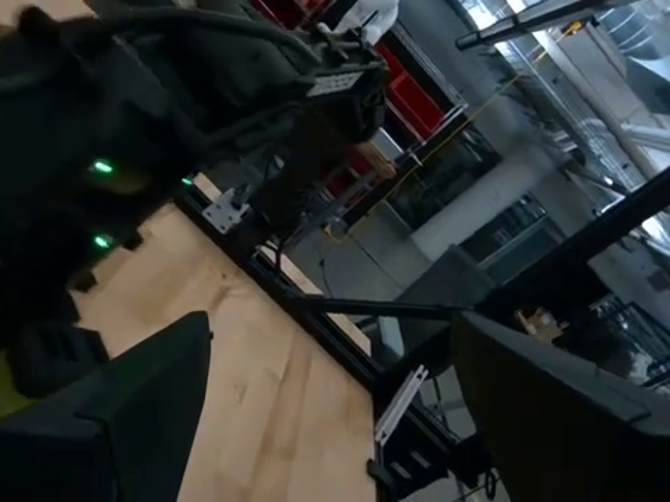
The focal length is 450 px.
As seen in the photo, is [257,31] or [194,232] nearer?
[257,31]

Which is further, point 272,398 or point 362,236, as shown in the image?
point 362,236

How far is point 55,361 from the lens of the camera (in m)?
0.21

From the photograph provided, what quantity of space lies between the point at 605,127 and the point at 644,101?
2.267ft

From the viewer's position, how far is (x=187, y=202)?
721 millimetres

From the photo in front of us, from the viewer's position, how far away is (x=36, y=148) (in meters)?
0.16

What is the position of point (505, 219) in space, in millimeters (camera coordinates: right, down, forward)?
(1722, -317, 4734)

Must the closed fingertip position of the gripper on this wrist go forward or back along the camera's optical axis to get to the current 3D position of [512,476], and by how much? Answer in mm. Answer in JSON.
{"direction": "back", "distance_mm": 24}

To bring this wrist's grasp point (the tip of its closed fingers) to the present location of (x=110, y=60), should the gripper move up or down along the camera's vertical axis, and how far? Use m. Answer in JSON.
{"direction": "up", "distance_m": 0.092}

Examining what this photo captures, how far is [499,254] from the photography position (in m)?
4.83

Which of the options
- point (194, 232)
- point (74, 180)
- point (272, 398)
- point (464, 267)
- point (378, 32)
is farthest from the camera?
point (378, 32)

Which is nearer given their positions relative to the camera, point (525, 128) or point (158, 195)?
point (158, 195)

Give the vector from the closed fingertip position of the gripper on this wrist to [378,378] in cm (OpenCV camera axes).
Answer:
(7.7, 21.0, 70.9)

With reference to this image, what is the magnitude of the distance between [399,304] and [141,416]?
730 millimetres

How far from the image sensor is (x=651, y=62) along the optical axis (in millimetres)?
3110

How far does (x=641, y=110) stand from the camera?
3.80 m

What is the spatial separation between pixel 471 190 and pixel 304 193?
432.1 cm

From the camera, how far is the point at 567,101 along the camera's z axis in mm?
4200

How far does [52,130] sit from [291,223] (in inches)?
21.82

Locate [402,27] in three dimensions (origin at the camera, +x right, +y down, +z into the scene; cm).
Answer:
(62.7, -210.1, 430.6)

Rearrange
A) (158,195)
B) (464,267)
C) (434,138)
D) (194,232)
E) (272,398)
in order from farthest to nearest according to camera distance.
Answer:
(434,138) > (464,267) > (194,232) > (272,398) > (158,195)

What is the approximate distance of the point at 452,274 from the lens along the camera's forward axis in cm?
172.2

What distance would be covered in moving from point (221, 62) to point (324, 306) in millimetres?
588

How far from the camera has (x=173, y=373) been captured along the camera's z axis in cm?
7.8

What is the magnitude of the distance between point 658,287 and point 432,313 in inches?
184.45

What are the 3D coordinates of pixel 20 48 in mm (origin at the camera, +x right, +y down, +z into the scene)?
(-119, -77, 162)

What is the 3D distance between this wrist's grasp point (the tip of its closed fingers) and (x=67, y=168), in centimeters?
12.4
